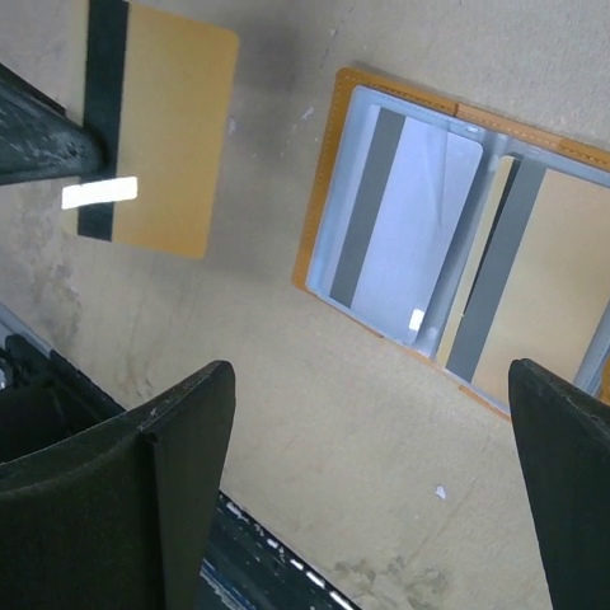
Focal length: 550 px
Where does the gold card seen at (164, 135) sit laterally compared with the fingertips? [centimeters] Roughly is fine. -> For the gold card seen at (164, 135): 7 cm left.
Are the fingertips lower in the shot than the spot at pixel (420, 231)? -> Yes.
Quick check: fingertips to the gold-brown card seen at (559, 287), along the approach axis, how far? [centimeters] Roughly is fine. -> Estimated 4 cm.
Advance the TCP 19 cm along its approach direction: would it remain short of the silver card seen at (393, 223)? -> no
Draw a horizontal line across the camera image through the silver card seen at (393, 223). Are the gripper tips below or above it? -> The gripper tips appear below the silver card seen at (393, 223) in the camera image.
